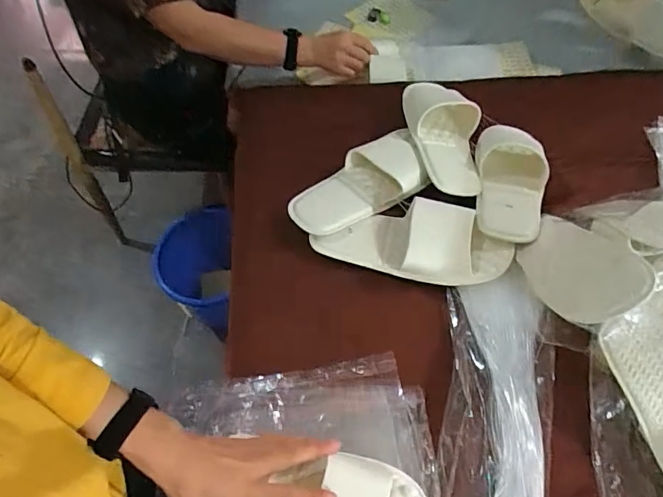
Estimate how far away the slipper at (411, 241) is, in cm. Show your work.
Opposite edges: (308, 236), (495, 278)
Actual size parallel to the image plane ≈ 26.7 cm
Size in pixels = √((495 − 308)² + (278 − 236)²) = 192 px
Focal length ≈ 460 px
Depth = focal length × actual size / size in pixels = 460 × 26.7 / 192 = 64.0 cm
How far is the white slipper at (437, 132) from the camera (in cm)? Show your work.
Opposite edges: (442, 86), (442, 192)
Actual size parallel to the image plane ≈ 16.7 cm
Size in pixels = 192 − 86 = 106 px
Depth = focal length × actual size / size in pixels = 460 × 16.7 / 106 = 72.5 cm
